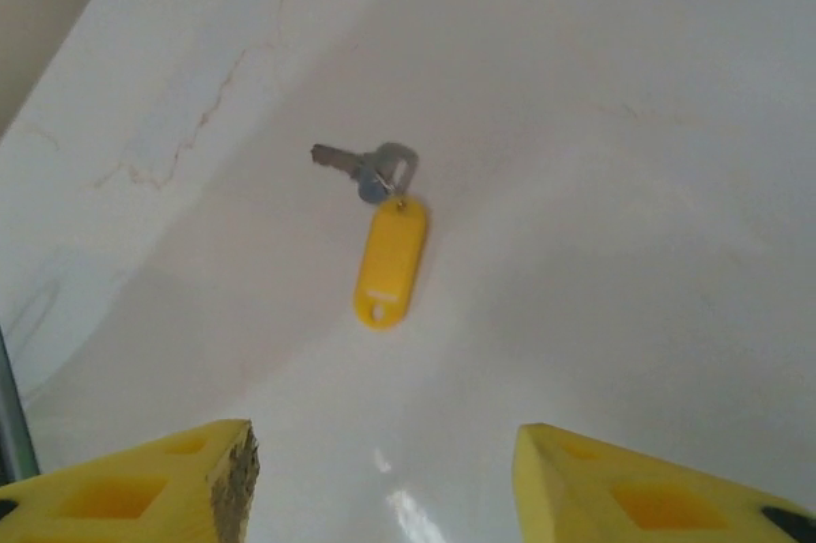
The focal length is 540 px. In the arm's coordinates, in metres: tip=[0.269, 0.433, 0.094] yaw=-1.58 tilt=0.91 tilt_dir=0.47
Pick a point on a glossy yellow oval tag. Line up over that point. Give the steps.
Glossy yellow oval tag: at (390, 263)
Spot straight below the gripper: (518, 438)
Gap right in the image ≈ -0.040 m
Gap up in the image ≈ 0.059 m
Image right, in the arm's axes = (cos(yaw), sin(yaw)) = (cos(-1.58), sin(-1.58)) = (-0.009, -1.000)
Image up, in the arm's axes = (-sin(yaw), cos(yaw)) = (1.000, -0.009)
Move = gap right · image right + gap up · image up = -0.040 · (-0.009, -1.000) + 0.059 · (1.000, -0.009) = (0.059, 0.039) m
Target = tip + move = (0.269, 0.433) + (0.059, 0.039) = (0.328, 0.472) m
Length of the move = √(0.059² + 0.039²) = 0.071 m
Lined up already (within 0.02 m)? 0.071 ≥ 0.02, so no
